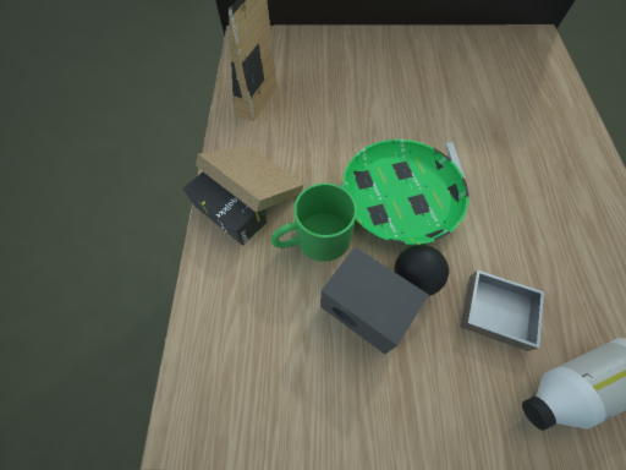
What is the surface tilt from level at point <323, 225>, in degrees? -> approximately 0 degrees
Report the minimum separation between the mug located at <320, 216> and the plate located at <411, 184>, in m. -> approximately 0.006 m
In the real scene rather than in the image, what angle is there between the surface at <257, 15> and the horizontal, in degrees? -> approximately 90 degrees
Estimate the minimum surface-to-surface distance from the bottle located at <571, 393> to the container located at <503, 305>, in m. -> approximately 0.024 m
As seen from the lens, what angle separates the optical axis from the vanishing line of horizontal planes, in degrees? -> approximately 64 degrees
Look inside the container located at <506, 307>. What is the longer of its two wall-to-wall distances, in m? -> approximately 0.076 m
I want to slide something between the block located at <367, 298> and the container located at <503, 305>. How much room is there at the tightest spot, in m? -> approximately 0.062 m
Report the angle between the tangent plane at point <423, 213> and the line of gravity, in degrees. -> approximately 90 degrees
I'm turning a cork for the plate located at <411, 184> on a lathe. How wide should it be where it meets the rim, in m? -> approximately 0.177 m
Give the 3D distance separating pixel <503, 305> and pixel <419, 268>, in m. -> approximately 0.138 m
